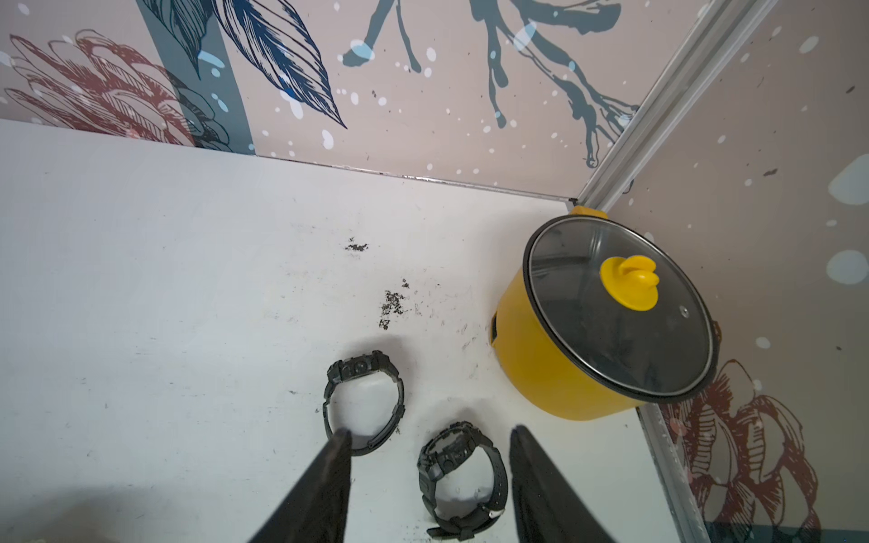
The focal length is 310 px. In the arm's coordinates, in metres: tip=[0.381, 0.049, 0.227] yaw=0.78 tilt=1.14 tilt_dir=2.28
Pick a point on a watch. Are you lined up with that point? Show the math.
Watch: pixel (441, 460)
Where the gripper would land if lowered vertically: (394, 494)
Error right in the image ≈ 0.034 m
Error up in the image ≈ 0.019 m
Image right, in the arm's axes = (cos(yaw), sin(yaw)) = (cos(0.78), sin(0.78)) = (0.711, 0.703)
Image up, in the arm's axes = (-sin(yaw), cos(yaw)) = (-0.703, 0.711)
Move = error right × image right + error up × image up = 0.034 × (0.711, 0.703) + 0.019 × (-0.703, 0.711) = (0.011, 0.037) m
Goal = tip + move = (0.381, 0.049) + (0.011, 0.037) = (0.392, 0.086) m
Length of the move = √(0.011² + 0.037²) = 0.039 m
Lined up (within 0.02 m)? 0.039 ≥ 0.02, so no
